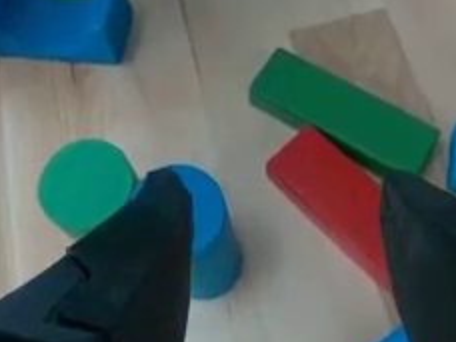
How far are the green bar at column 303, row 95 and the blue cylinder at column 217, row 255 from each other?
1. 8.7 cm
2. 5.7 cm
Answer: 1.
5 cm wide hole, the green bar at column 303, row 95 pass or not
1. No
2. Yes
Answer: 2.
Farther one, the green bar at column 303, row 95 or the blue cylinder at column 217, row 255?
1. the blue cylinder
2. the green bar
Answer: 2.
